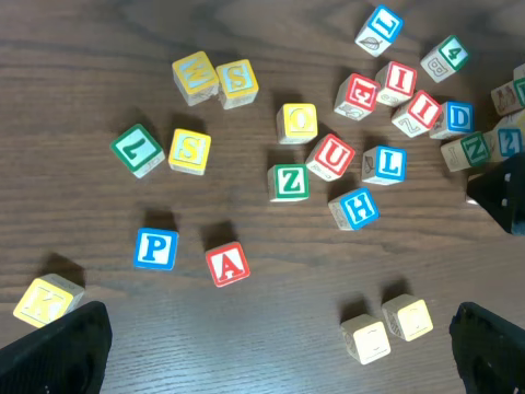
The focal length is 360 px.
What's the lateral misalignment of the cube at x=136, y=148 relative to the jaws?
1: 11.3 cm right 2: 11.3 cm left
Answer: 2
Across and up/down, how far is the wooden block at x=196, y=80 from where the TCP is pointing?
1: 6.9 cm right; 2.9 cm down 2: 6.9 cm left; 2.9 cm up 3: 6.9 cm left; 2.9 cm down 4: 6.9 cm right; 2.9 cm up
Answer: 2
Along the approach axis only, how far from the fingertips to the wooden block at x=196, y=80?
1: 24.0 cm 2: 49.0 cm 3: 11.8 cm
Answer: 1
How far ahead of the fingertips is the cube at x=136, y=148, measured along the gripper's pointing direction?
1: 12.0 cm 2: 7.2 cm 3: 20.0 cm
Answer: 3
